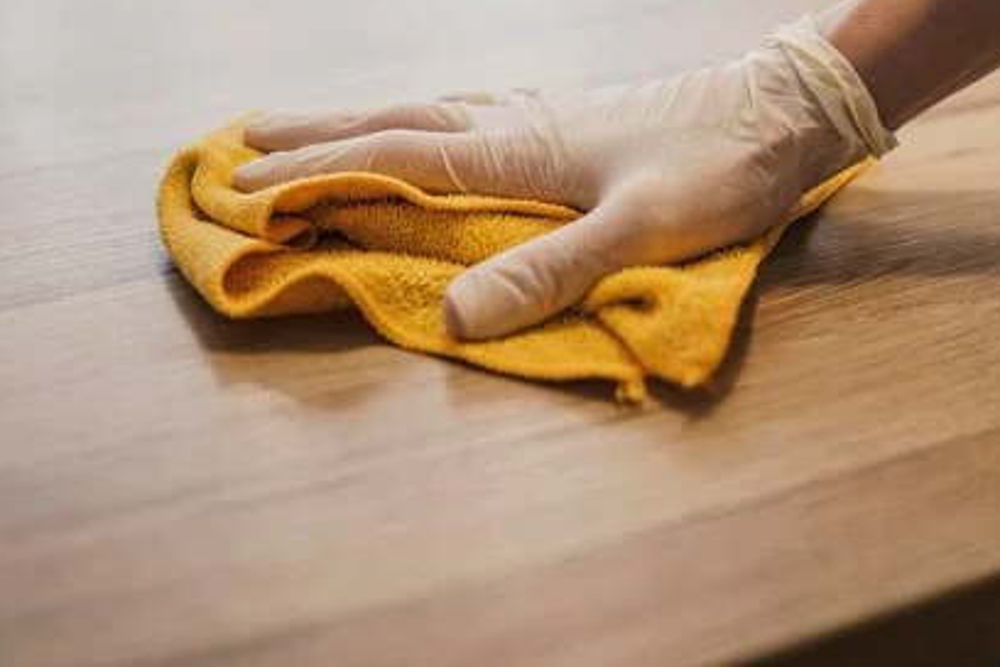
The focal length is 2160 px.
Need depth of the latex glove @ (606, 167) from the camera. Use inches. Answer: 27.7 in
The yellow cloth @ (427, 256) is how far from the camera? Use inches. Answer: 27.2 in
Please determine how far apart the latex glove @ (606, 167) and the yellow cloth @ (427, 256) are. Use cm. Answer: 6.4 cm
